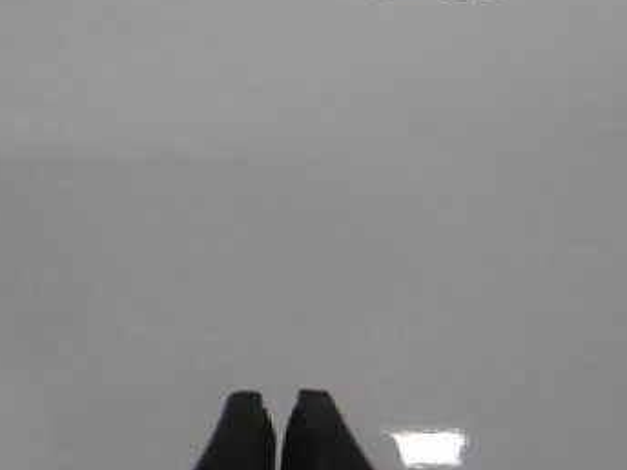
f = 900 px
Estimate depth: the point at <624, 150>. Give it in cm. 15.0
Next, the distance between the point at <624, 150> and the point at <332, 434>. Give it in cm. 7.8
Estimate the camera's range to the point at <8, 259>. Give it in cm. 15.0
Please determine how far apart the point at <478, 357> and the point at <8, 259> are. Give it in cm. 8.0
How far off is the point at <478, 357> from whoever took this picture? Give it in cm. 14.7
